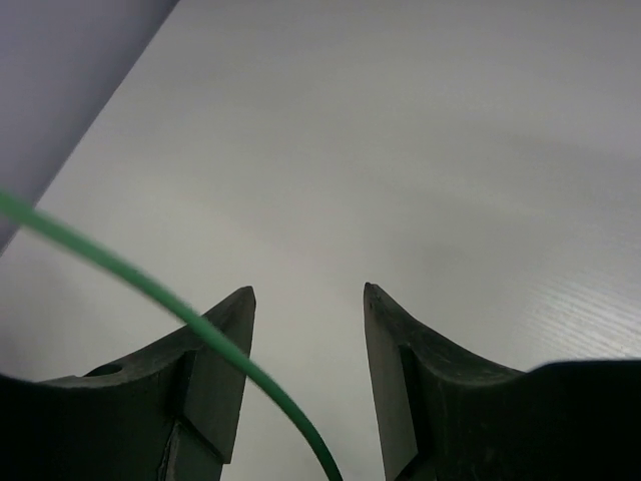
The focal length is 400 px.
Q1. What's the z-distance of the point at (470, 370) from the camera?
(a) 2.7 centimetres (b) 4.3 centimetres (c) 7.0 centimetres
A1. c

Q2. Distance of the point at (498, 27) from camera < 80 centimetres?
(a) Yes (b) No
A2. a

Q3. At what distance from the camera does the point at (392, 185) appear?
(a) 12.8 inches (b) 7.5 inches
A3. a

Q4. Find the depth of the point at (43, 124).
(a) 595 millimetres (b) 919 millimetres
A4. a

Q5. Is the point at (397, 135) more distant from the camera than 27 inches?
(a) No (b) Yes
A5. a

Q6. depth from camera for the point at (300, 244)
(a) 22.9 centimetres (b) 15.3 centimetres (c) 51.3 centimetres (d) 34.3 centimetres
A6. d

